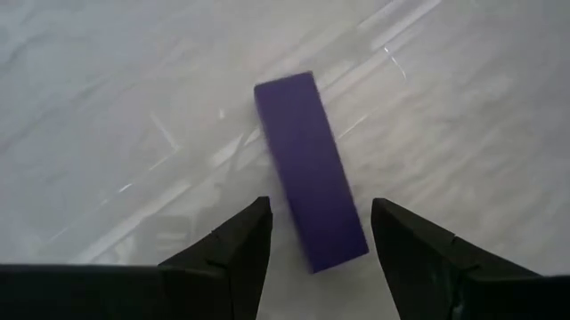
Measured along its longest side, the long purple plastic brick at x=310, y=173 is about 7.7 cm.
